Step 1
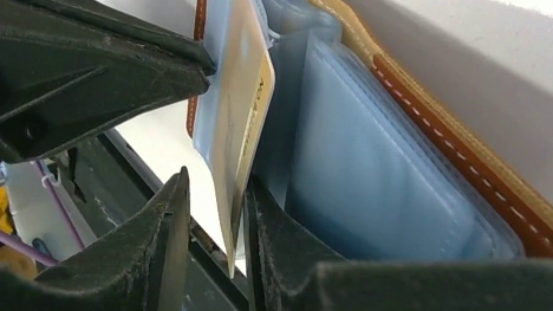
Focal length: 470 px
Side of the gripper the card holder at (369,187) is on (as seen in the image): right
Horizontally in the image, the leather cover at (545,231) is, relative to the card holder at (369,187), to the right.
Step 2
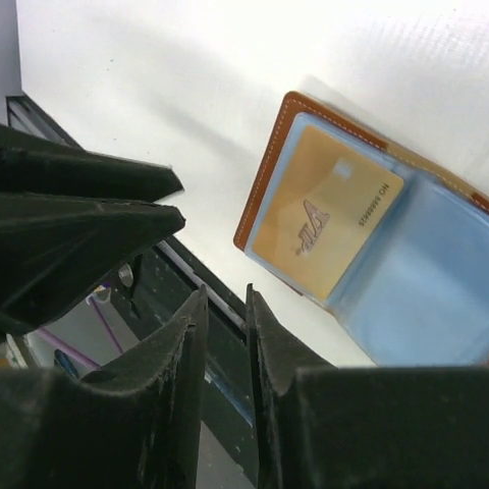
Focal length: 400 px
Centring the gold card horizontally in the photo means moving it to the left.
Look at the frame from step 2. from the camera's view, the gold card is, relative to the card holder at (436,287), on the left.
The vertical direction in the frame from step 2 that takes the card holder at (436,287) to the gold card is up.
